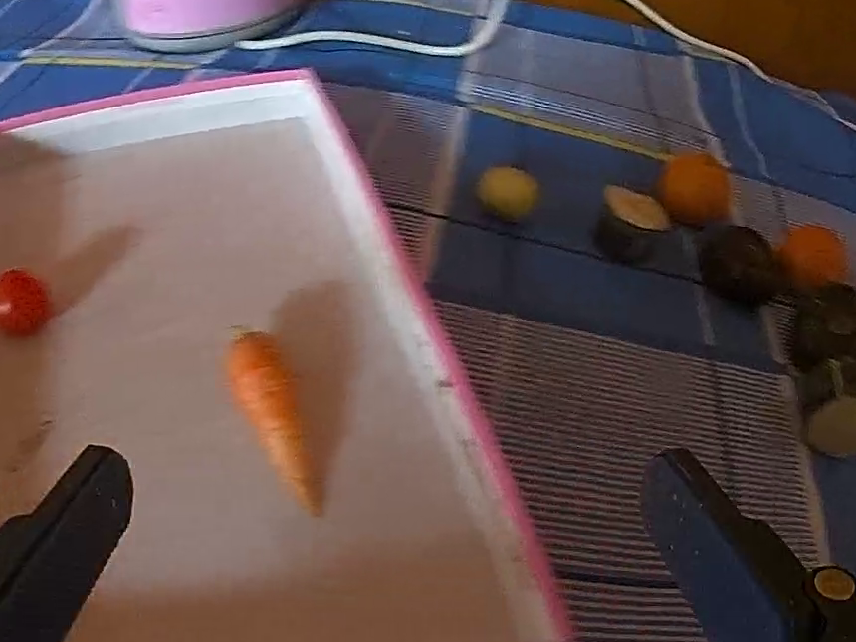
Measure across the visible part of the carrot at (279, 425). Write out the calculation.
Physical size: about 6.2 cm
Edges: (238, 333), (319, 513)
Apparent size = sqrt((319 - 238)^2 + (513 - 333)^2) = 197 px
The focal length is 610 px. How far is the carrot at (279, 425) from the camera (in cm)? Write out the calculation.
Depth = focal length * physical size / apparent size = 610 * 6.2 / 197 = 19.2 cm
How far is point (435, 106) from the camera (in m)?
0.348
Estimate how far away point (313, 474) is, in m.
0.180
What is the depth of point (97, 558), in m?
0.084
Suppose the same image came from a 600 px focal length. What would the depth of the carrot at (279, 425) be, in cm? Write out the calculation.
Depth = focal length * physical size / apparent size = 600 * 6.2 / 197 = 18.9 cm
